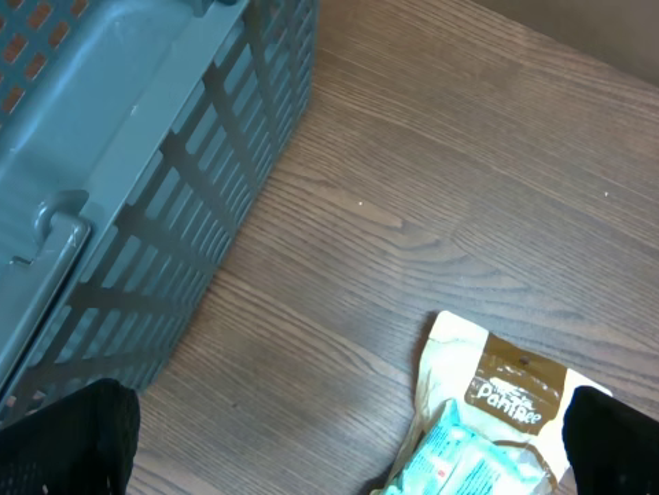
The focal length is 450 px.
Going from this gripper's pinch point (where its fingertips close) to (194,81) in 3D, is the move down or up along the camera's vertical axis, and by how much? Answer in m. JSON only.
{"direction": "up", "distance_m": 0.100}

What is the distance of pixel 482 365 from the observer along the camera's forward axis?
0.352 m

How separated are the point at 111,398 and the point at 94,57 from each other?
44.9cm

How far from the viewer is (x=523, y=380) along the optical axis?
1.139ft

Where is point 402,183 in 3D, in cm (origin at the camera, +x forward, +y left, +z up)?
(42.9, -7.1, 6.2)

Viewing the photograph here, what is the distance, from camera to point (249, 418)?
0.389 m

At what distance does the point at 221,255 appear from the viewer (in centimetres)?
36.8

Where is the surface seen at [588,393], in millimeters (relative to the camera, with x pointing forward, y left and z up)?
(86, -52, -29)

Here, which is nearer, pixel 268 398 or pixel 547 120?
pixel 268 398

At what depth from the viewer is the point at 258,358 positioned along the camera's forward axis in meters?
0.399

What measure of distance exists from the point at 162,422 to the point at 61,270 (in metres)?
0.279

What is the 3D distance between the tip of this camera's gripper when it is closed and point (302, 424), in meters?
0.316

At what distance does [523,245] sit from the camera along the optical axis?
413 millimetres

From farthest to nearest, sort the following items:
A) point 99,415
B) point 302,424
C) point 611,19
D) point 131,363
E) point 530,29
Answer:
point 530,29 > point 611,19 > point 302,424 > point 131,363 > point 99,415

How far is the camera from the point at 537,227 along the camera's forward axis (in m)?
0.417

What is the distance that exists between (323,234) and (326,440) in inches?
7.18

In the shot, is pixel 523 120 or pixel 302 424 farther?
pixel 523 120

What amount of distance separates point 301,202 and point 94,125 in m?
0.208

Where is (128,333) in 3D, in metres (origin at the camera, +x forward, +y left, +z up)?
(0.252, 0.112, -0.048)

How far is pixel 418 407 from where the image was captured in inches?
14.63

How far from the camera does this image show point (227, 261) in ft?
1.370

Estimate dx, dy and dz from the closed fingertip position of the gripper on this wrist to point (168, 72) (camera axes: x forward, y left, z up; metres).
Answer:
(0.084, 0.067, 0.104)

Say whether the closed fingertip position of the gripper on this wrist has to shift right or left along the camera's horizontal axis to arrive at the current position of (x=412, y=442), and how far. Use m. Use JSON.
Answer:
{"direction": "right", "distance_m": 0.066}

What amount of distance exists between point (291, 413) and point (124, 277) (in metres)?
0.230

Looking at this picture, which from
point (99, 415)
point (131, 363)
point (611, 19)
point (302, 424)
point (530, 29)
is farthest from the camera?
point (530, 29)

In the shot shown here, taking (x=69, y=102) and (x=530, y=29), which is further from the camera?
(x=530, y=29)
